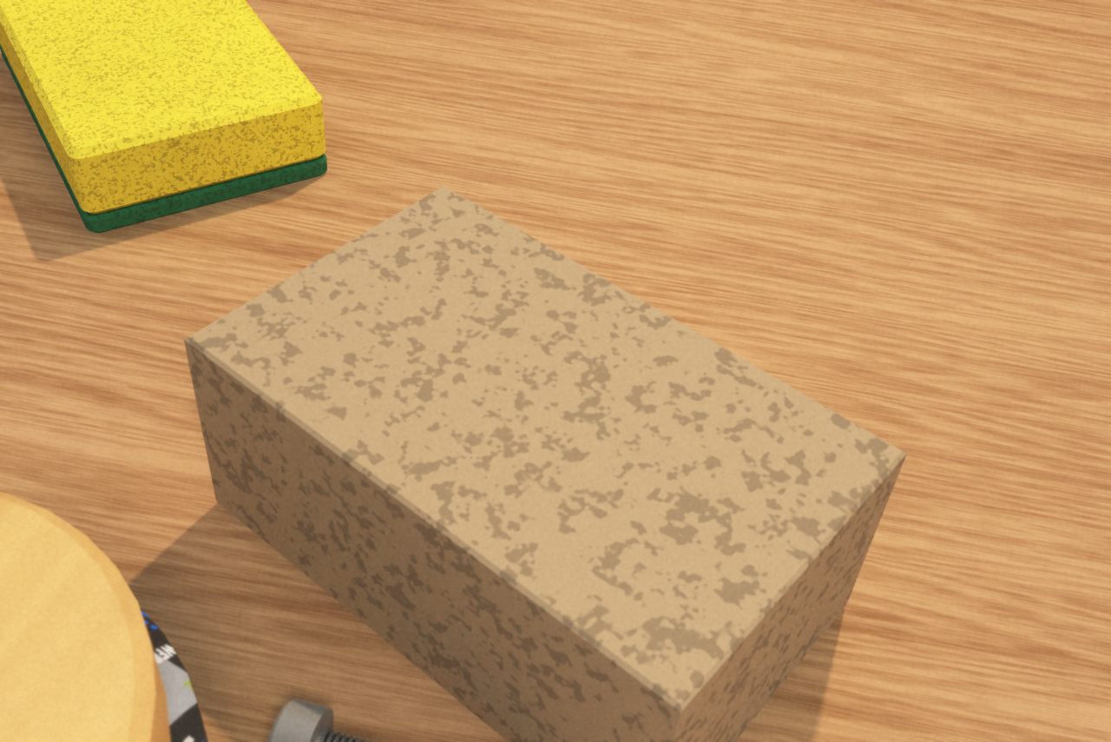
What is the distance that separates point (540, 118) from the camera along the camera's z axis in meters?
0.40

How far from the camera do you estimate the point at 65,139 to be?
13.01 inches

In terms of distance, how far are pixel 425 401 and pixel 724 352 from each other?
6.3cm

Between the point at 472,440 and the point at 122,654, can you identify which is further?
the point at 472,440

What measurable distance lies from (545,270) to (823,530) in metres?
0.09

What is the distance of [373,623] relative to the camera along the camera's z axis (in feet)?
0.83

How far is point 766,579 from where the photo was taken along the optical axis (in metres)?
0.21

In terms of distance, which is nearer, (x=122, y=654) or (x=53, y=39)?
(x=122, y=654)

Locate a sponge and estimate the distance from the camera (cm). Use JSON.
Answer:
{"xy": [161, 102], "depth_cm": 34.5}

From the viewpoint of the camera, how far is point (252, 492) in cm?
26.0

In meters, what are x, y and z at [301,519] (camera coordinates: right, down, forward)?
(-0.053, 0.031, 0.249)

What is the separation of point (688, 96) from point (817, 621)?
228 millimetres

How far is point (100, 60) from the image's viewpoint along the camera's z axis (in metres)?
0.36

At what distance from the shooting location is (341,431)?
226mm

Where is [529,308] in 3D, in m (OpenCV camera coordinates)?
(-0.006, -0.013, 0.255)

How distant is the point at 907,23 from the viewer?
18.54 inches

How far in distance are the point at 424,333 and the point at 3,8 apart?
223mm
